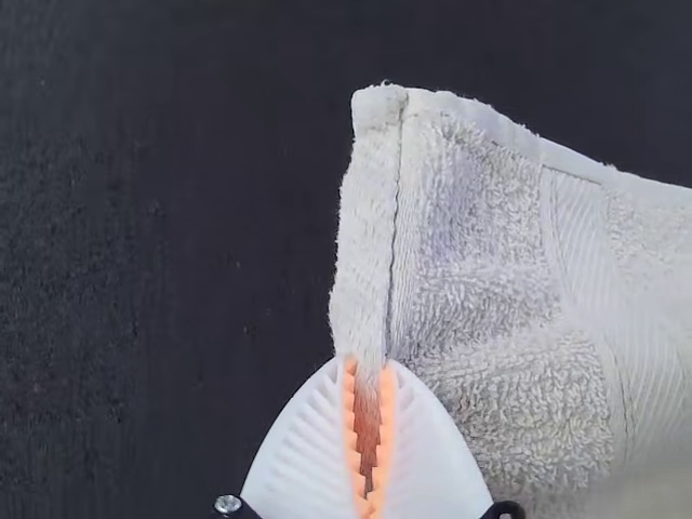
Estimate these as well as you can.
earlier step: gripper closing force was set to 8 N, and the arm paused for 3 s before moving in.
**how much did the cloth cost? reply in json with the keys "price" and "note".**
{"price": null, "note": "can't tell the price from a photo"}

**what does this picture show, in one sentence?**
it shows a white and orange gripper at the hemmed edge of a pale towel on a dark surface.

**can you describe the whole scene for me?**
a white gripper with orange ridged inner edges is at the bottom of the view, with its jaws at the edge of a whitish terry towel. the towel has a stitched hem and a woven band, and it stretches off to the right. everything sits against a plain dark surface.

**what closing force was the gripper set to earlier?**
it was set to 8 N.

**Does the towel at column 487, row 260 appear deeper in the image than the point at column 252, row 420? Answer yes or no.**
no

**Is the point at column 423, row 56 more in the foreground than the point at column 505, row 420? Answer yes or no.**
no

